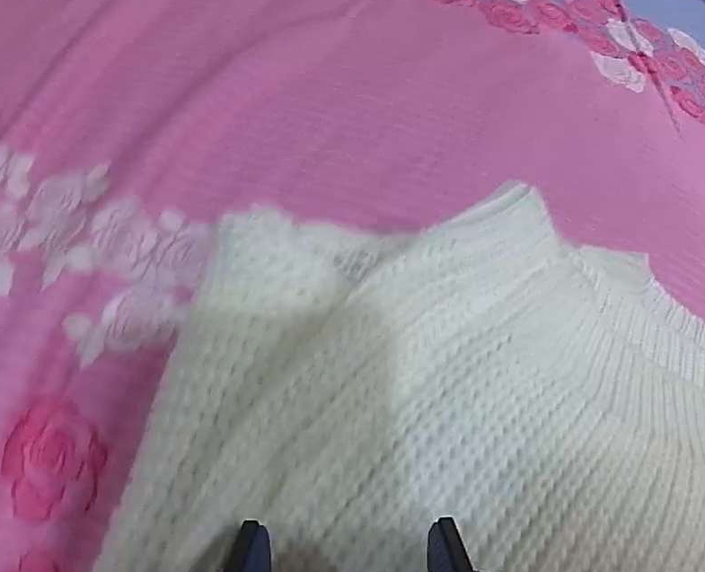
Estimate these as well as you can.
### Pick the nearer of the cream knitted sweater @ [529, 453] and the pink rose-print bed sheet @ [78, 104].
It looks like the cream knitted sweater is nearer.

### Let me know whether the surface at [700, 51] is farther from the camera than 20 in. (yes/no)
no

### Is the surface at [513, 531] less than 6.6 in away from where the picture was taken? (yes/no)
yes

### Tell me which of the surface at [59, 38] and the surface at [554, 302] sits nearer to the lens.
The surface at [554, 302] is closer to the camera.

